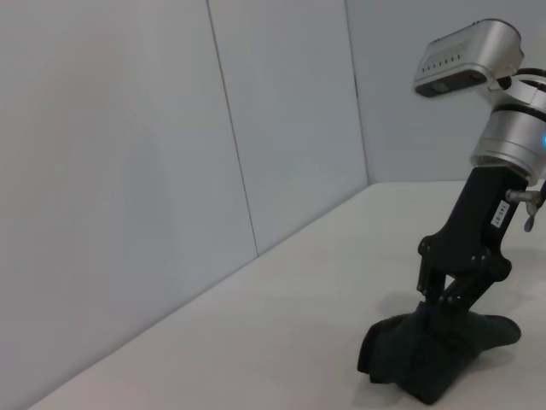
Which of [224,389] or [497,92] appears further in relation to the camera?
[224,389]

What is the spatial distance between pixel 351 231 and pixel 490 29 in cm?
44.4

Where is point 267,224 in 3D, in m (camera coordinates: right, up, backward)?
(0.000, -0.026, -0.805)

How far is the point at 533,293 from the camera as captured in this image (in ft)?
1.81

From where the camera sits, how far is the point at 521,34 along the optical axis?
82.7 cm

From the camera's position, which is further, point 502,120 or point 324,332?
point 324,332

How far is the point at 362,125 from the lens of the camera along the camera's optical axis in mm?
1038

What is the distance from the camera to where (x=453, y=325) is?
1.379 ft

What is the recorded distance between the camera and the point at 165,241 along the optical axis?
64.5cm

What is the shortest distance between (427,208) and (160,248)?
45.7 cm

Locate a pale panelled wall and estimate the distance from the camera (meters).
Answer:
(129, 170), 0.600 meters

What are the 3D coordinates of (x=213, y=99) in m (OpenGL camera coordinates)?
(-0.073, 0.146, -0.706)

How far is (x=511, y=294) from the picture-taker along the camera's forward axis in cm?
55.7

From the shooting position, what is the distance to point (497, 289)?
1.875 feet

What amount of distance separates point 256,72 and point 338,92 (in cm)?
24.0

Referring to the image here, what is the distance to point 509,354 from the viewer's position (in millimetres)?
459

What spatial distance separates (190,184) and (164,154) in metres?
0.06

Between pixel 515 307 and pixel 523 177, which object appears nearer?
pixel 523 177
